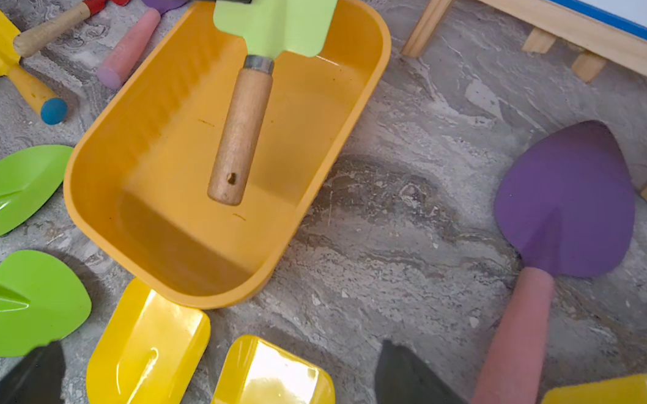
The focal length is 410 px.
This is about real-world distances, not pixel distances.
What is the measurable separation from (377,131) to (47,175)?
28.6 cm

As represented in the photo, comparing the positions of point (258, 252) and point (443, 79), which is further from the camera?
point (443, 79)

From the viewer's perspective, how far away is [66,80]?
366mm

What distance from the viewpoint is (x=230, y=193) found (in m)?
0.259

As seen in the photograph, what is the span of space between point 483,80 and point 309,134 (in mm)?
150

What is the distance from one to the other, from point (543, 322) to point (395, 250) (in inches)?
3.37

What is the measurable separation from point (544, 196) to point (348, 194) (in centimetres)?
12.6

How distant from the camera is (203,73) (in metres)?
0.353

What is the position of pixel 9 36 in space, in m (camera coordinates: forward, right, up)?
(0.369, -0.345, 0.168)

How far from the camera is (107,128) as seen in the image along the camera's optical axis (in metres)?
0.278

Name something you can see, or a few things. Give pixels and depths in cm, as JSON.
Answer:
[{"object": "yellow-orange storage box", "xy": [143, 109], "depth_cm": 30.3}, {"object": "grey-veined marbled table", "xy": [391, 217], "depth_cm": 32.5}]

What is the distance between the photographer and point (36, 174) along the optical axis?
31.7 cm

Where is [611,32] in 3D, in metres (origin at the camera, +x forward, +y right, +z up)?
(0.273, 0.161, 0.095)

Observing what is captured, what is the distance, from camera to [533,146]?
0.335 metres

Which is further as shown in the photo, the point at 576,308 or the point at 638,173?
the point at 638,173

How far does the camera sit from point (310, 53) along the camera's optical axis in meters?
0.252

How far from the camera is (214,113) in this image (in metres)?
0.351

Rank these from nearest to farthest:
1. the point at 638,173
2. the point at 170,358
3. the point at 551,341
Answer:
the point at 170,358
the point at 551,341
the point at 638,173
